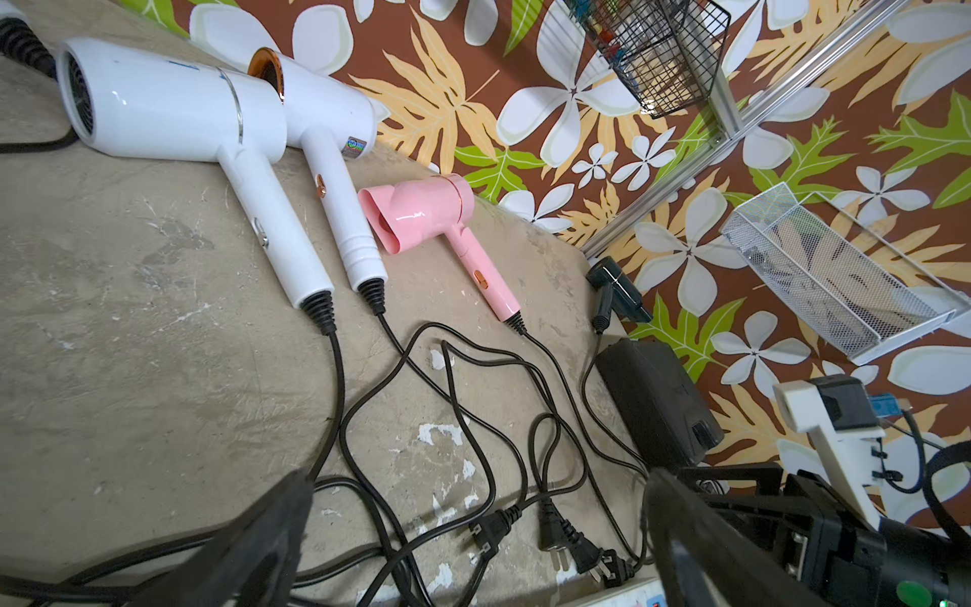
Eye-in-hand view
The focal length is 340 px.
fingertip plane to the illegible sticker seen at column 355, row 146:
350 mm
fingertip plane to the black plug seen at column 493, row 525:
99 mm
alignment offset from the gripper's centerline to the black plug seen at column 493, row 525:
right by 9 mm and down by 179 mm
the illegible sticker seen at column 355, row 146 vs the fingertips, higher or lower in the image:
higher
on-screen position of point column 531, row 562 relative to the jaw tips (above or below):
below
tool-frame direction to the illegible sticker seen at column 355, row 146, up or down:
up
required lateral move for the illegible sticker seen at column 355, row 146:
left
